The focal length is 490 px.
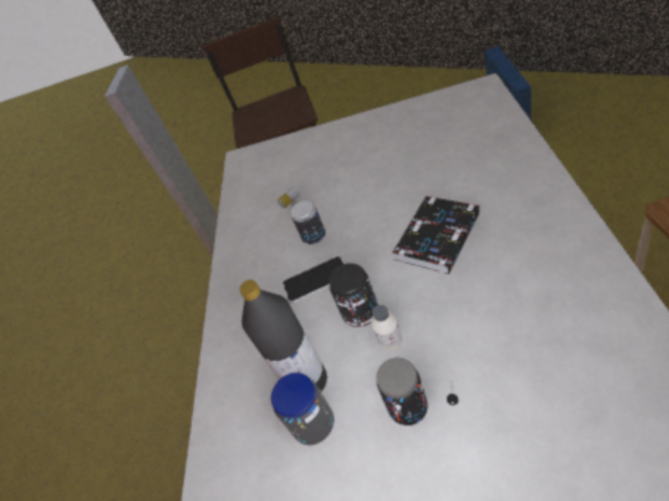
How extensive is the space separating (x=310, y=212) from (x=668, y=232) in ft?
3.508

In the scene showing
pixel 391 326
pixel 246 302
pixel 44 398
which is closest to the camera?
pixel 246 302

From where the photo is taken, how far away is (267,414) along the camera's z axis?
3.161ft

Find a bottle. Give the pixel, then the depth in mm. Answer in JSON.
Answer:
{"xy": [386, 329], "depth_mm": 932}

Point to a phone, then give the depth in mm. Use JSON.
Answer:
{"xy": [310, 280], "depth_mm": 1151}

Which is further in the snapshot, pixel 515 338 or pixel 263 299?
pixel 515 338

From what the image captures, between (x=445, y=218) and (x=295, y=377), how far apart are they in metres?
0.527

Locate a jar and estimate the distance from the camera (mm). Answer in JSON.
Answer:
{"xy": [308, 223], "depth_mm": 1180}

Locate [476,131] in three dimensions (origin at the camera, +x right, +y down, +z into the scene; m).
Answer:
(0.399, -0.334, 1.364)

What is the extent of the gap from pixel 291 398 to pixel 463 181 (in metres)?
0.716

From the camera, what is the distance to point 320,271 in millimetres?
1161

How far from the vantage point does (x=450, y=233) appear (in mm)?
1112

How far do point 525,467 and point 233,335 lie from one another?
2.085 feet

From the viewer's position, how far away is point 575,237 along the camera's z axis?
104.7cm

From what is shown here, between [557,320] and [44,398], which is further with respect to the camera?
[44,398]

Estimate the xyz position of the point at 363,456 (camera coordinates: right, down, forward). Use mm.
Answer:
(49, 355, 866)

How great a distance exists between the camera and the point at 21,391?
2326mm

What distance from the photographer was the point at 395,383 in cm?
80.8

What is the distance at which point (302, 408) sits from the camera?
0.816m

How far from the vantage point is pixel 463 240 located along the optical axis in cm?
110.2
